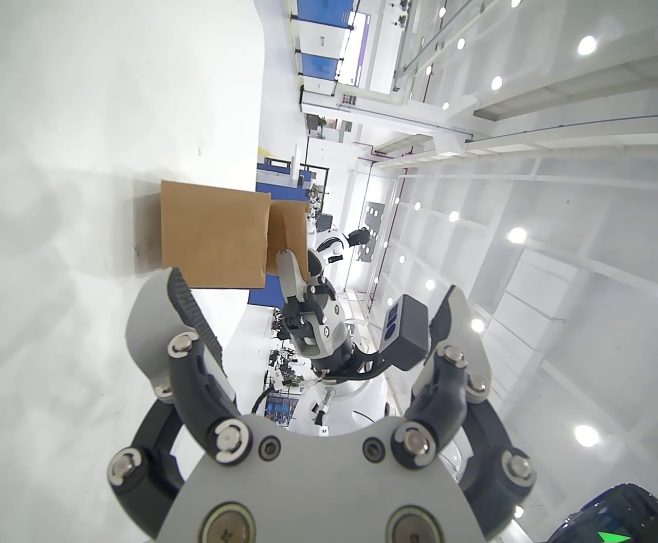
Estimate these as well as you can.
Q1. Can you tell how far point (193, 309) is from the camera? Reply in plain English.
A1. It's 0.1 metres away.

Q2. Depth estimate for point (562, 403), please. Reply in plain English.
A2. Estimated at 3.5 metres.

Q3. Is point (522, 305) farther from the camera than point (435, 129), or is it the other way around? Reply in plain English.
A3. Point (435, 129) is deeper.

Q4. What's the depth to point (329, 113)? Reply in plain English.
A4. I'd say 5.7 metres.

